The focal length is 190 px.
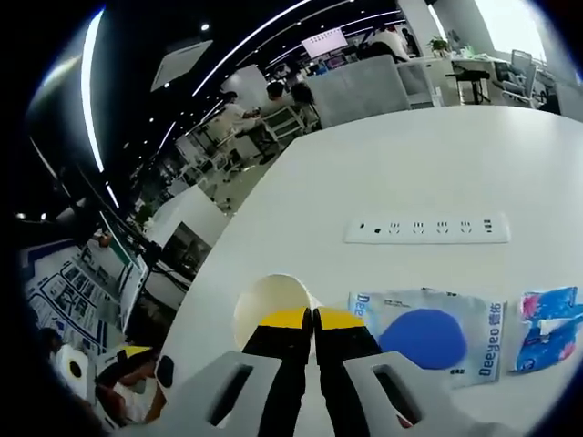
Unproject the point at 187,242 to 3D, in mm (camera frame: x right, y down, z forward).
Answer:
(-1348, 230, 1803)

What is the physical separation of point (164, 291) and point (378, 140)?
1956 mm

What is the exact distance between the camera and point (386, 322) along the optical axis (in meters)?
0.204

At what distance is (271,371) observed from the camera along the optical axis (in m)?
0.050

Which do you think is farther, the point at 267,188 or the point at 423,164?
the point at 267,188

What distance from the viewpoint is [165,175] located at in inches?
163.40

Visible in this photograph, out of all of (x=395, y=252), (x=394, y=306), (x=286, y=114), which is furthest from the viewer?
(x=286, y=114)

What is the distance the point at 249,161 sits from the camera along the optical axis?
4.022m

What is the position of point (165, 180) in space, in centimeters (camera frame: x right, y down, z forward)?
(-402.2, -114.3, 417.0)

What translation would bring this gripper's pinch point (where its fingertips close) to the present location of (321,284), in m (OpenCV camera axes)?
(0.008, 0.049, 0.182)

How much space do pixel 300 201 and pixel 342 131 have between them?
41.1 cm

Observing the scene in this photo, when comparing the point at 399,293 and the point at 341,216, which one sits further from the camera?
the point at 341,216

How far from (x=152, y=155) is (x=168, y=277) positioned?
4.680 m

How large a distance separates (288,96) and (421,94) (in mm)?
1723

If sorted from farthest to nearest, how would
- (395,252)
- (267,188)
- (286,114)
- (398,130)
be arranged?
(286,114) → (267,188) → (398,130) → (395,252)

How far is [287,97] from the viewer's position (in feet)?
7.123

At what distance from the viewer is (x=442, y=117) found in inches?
18.44

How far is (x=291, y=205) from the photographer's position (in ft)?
1.691

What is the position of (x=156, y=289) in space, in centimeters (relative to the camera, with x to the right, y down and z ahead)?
(-139.3, 62.0, 125.2)

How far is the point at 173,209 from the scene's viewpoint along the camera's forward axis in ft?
5.209

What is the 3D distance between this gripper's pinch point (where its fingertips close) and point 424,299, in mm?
154

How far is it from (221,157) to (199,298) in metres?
4.099

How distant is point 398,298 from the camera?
0.214 metres

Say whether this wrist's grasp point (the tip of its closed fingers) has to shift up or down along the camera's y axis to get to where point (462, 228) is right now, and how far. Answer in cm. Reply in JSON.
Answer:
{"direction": "up", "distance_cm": 4.4}

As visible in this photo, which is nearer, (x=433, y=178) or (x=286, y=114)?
(x=433, y=178)

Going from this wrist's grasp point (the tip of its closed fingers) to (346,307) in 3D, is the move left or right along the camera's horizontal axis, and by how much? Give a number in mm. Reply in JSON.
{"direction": "right", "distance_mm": 43}

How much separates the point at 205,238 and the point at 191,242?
0.827 ft
